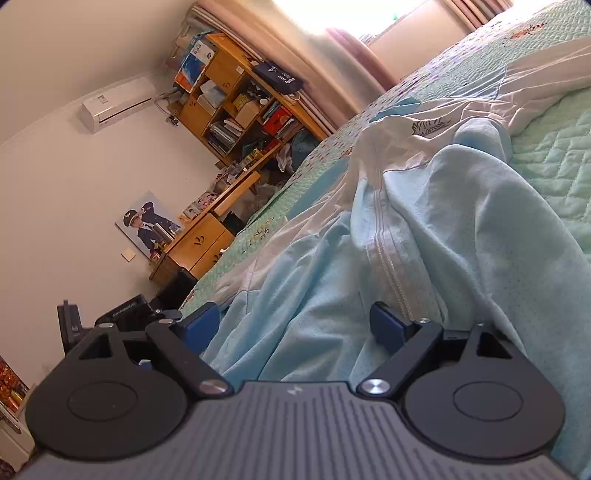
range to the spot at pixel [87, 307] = 1.37 m
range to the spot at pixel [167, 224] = 1.94 m
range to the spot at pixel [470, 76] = 0.36 m
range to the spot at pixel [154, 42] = 1.93 m
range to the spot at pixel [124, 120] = 2.06 m
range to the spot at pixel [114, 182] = 1.81 m
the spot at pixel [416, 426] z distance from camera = 0.04 m
